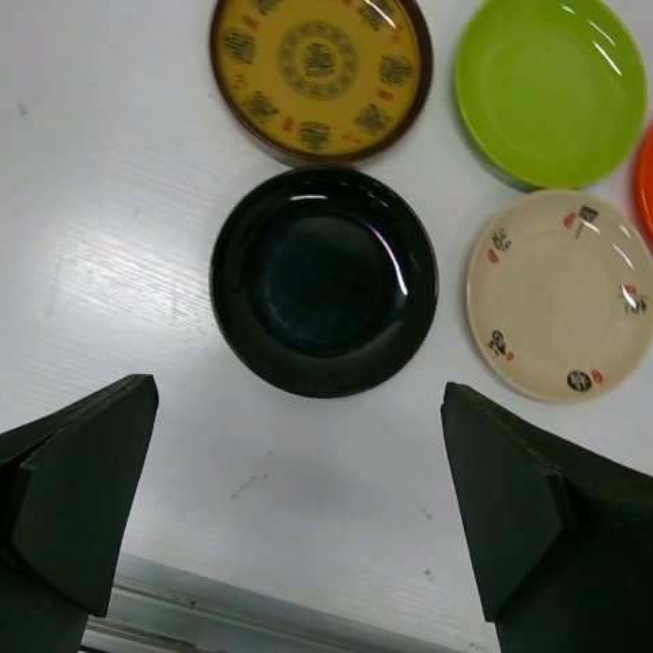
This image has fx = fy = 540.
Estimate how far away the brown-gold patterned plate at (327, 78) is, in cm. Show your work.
True span ≈ 14.4 cm
Opposite edges: (216, 80), (430, 80)
Apparent span = 430 - 216 = 214 px
Depth = focal length · true span / apparent span = 540 · 14.4 / 214 = 36.3 cm
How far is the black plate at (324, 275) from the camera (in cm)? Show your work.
True span ≈ 14.7 cm
Opposite edges: (324, 168), (324, 396)
Apparent span = 396 - 168 = 228 px
Depth = focal length · true span / apparent span = 540 · 14.7 / 228 = 34.8 cm
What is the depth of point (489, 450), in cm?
10.9
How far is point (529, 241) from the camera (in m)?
0.387
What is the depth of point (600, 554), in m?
0.066
